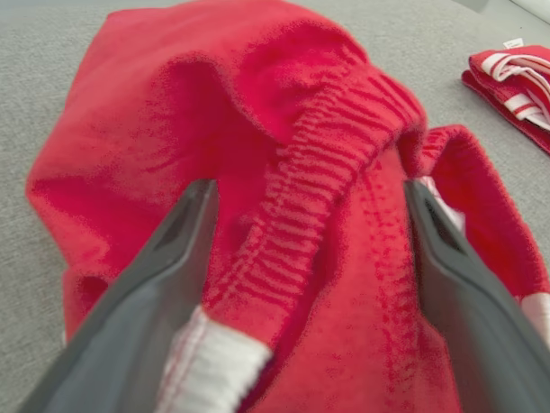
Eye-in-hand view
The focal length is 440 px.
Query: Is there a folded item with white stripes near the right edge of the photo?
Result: Yes, there is.
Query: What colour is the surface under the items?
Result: Grey
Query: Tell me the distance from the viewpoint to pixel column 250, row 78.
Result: 9.3 centimeters
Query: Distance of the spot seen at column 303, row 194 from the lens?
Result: 8.8 centimeters
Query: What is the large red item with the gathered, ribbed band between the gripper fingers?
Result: It is a piece of red fabric, apparently a garment with an elasticated band.
